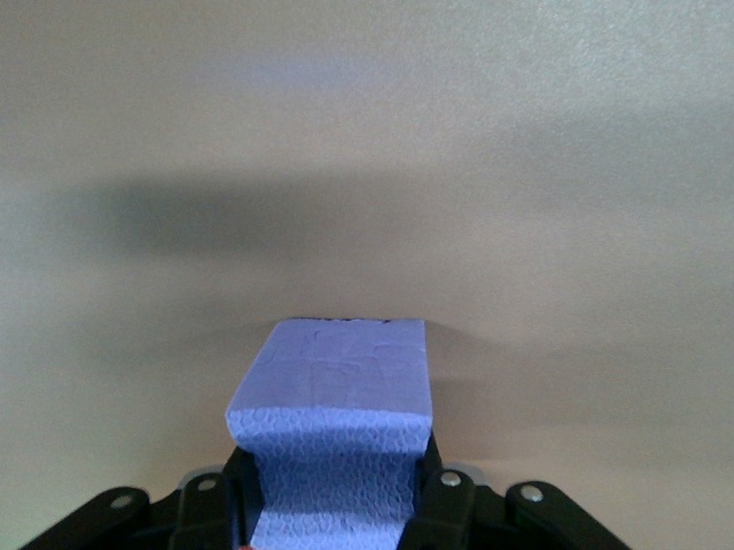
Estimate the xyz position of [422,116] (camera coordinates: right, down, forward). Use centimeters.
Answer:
(1.8, -5.4, 14.8)

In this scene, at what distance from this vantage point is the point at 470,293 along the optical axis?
6.62 inches

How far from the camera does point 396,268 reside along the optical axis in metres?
0.17

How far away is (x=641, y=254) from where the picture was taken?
156mm

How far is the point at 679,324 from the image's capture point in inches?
6.44

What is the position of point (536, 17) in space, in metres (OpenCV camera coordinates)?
(0.051, -0.079, 0.134)

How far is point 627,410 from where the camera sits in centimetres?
17.8

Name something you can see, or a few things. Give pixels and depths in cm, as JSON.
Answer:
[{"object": "purple block", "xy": [333, 411], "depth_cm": 11.8}]

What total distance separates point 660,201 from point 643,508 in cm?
13.8

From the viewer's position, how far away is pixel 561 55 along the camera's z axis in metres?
0.14

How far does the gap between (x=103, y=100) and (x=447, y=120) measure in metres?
0.12

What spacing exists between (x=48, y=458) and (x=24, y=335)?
0.235 ft

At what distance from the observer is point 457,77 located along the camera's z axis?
0.469ft

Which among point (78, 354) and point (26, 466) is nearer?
point (78, 354)

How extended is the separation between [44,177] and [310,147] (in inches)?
4.21

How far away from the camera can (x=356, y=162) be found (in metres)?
0.16

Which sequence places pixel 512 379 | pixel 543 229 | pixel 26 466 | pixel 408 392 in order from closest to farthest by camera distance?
pixel 408 392 → pixel 543 229 → pixel 512 379 → pixel 26 466

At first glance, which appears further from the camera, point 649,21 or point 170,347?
point 170,347
